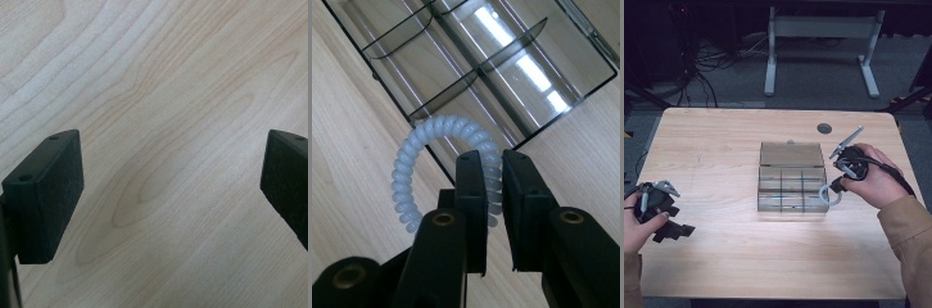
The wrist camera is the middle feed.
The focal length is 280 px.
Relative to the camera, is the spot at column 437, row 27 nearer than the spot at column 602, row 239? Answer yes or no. no
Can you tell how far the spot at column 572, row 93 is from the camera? approximately 21.6 cm
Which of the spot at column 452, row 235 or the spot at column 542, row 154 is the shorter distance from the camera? the spot at column 452, row 235
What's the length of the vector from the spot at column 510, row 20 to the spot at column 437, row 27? approximately 5.9 cm
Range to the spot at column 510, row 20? approximately 22.1 cm
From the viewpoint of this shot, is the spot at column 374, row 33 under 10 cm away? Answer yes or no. no
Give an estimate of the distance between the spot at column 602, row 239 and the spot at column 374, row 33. approximately 22.4 cm
